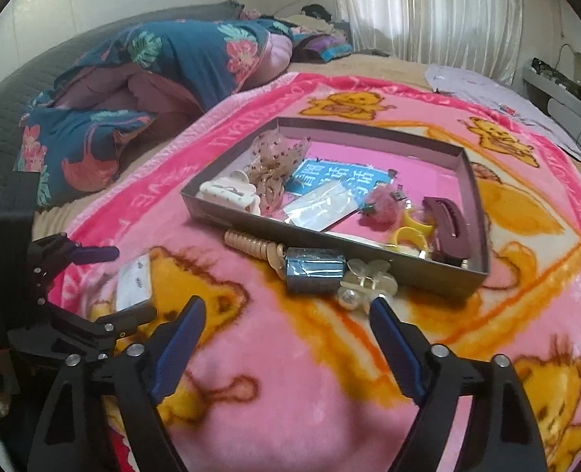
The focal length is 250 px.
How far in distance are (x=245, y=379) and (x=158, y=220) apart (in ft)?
0.751

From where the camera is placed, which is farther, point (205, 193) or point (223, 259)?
point (205, 193)

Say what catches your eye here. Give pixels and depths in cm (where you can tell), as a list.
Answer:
- dark cardboard tray (429, 282): 16.5 cm
- blue packet (315, 272): 17.2 cm
- beige spiral hair tie (250, 246)
- folded floral quilt (131, 106)
- pink bear blanket (290, 393): 13.4 cm
- pearl clip (365, 290): 16.5 cm

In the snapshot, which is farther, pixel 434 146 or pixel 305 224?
pixel 434 146

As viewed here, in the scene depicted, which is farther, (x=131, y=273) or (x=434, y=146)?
(x=434, y=146)

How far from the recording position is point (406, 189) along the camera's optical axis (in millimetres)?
264

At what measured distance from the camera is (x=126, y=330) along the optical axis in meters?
0.141

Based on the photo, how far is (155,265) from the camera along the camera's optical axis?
223 mm

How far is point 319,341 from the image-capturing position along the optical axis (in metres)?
0.159

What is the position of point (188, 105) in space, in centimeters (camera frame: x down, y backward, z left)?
(-34.1, -53.1, 26.5)

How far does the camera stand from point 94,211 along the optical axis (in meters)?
0.306

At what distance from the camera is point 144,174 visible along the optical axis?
0.387 meters

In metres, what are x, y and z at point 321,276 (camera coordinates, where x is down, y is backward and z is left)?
(0.029, -0.171, -0.022)

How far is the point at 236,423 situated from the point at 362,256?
15.0 centimetres

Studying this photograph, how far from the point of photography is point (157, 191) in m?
0.335

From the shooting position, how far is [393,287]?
171 mm

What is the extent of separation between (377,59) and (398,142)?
4.206ft

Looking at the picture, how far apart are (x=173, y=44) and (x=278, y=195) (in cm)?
46.4
